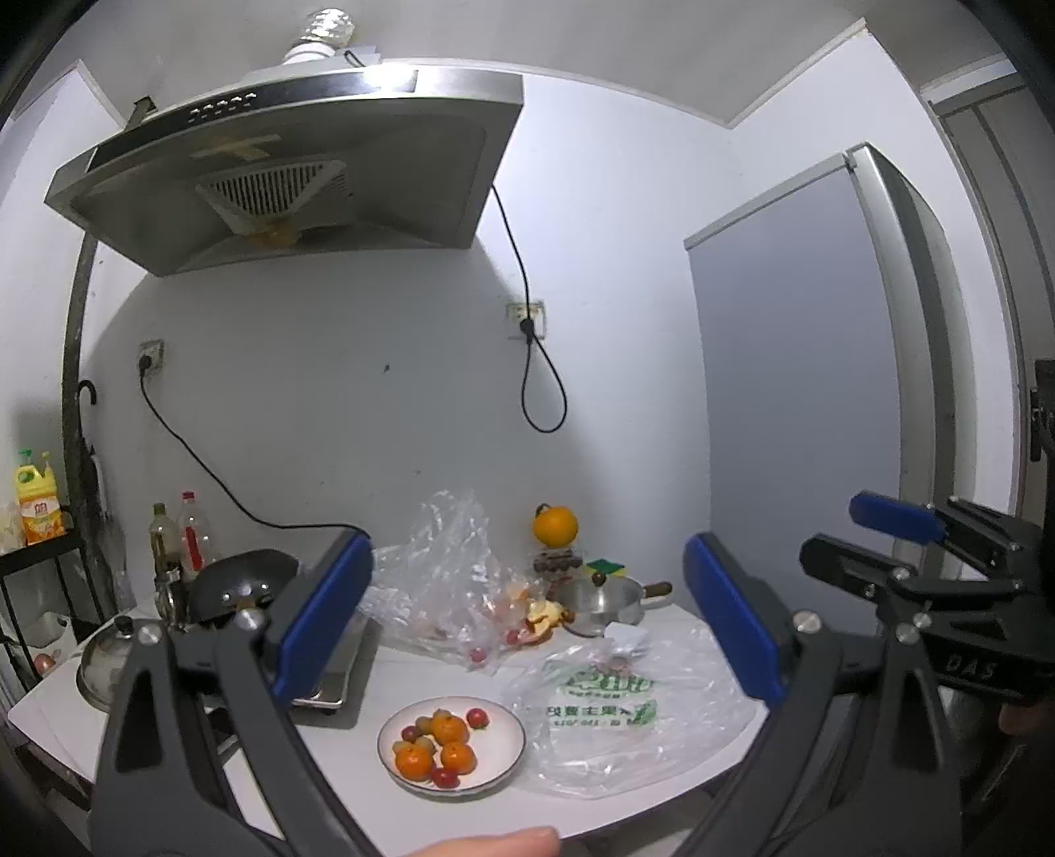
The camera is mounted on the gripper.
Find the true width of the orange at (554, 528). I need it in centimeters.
9.6 cm or so.
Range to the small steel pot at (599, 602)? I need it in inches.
It's roughly 26.8 in from the lens.
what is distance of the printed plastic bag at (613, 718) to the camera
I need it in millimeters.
I'd say 421 mm.
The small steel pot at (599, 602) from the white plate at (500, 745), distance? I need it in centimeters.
approx 35.2 cm
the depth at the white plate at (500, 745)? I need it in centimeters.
I'd estimate 37.7 cm.
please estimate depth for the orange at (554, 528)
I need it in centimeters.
Roughly 82.7 cm from the viewpoint.
